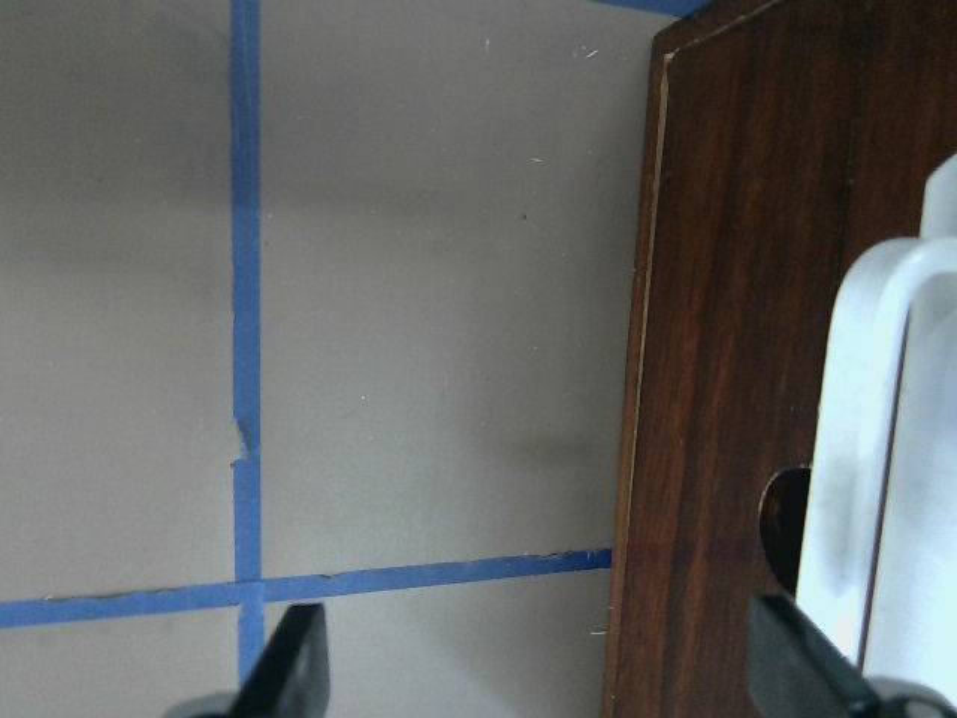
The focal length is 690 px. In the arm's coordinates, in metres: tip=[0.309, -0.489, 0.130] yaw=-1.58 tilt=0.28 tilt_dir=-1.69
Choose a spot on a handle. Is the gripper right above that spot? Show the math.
Handle: pixel (882, 449)
Going straight down, the gripper lands at: (423, 464)
Error right in the image ~ 0.066 m
Error up in the image ~ 0.041 m
Image right, in the arm's axes = (cos(yaw), sin(yaw)) = (cos(-1.58), sin(-1.58)) = (-0.009, -1.000)
Image up, in the arm's axes = (-sin(yaw), cos(yaw)) = (1.000, -0.009)
Move = error right * image right + error up * image up = 0.066 * (-0.009, -1.000) + 0.041 * (1.000, -0.009) = (0.040, -0.066) m
Target = tip + move = (0.309, -0.489) + (0.040, -0.066) = (0.349, -0.555) m
Length of the move = sqrt(0.040**2 + (-0.066)**2) = 0.077 m
Lined up (within 0.02 m)? 0.077 >= 0.02, so no
